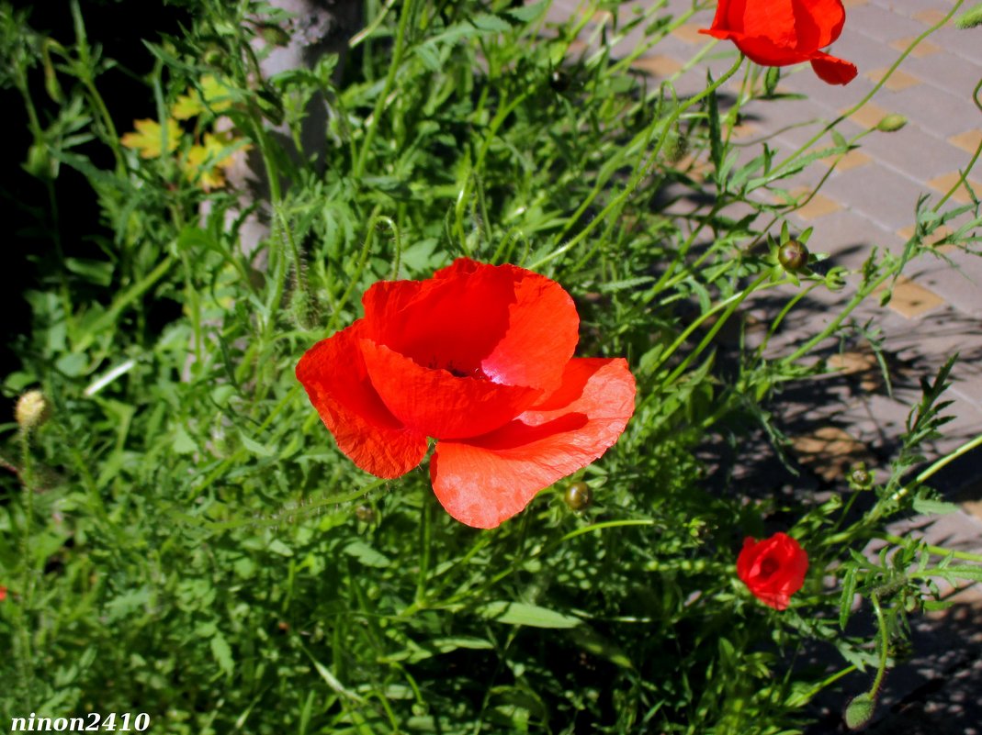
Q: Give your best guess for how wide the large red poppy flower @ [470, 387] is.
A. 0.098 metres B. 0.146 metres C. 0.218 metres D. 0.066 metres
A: A.
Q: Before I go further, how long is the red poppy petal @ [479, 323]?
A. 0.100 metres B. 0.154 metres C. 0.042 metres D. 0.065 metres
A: D.
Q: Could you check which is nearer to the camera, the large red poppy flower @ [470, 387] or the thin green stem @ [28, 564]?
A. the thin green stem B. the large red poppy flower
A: B.
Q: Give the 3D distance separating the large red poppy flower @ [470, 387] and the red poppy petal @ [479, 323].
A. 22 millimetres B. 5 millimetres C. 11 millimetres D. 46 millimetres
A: D.
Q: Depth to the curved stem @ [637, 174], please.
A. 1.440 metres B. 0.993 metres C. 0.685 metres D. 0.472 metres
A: D.
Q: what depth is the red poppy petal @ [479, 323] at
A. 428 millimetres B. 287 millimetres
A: A.
